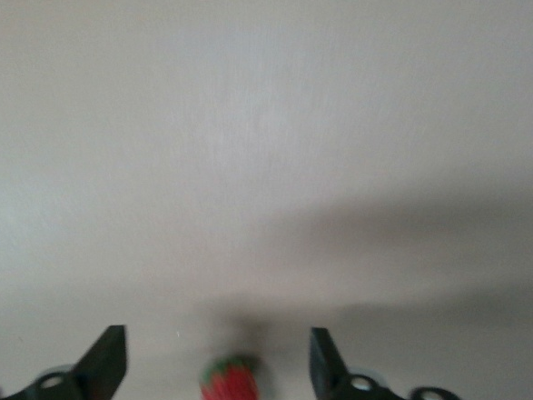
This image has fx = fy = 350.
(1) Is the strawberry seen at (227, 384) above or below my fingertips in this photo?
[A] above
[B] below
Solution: B
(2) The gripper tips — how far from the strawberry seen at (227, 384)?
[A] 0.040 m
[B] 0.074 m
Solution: A
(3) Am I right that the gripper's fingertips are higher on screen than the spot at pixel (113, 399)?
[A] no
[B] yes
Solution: B
